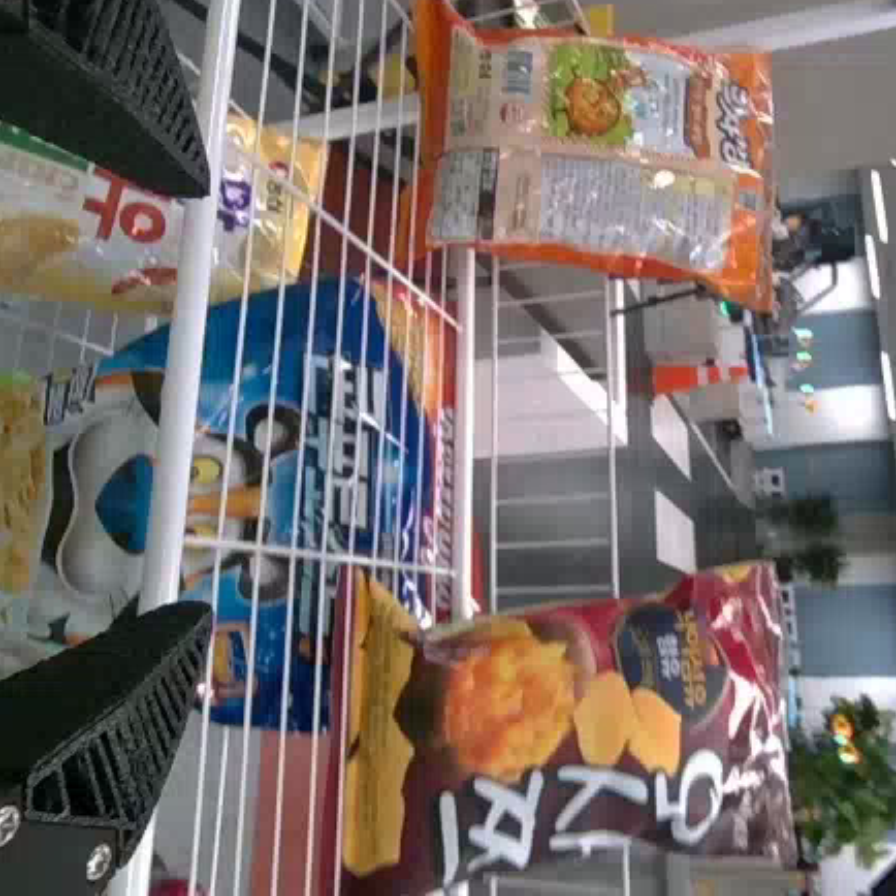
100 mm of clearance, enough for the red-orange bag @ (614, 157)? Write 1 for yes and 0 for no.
0
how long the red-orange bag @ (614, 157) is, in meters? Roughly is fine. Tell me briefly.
The real-world length of the red-orange bag @ (614, 157) comes to approximately 0.21 m.
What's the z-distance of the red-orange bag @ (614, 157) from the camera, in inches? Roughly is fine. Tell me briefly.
From the lens, the red-orange bag @ (614, 157) is about 19 in away.
